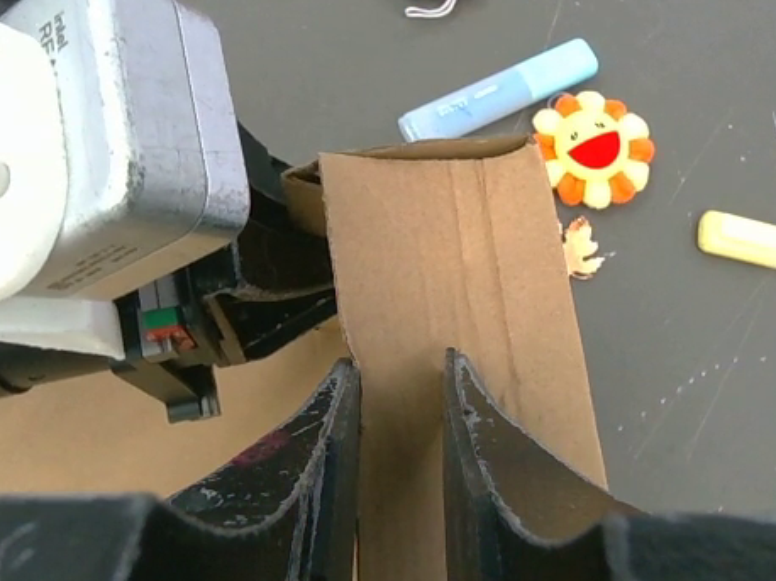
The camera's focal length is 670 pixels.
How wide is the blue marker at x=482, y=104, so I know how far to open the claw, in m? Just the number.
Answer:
0.022
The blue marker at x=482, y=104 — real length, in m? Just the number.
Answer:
0.118
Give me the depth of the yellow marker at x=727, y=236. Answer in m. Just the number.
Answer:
0.355
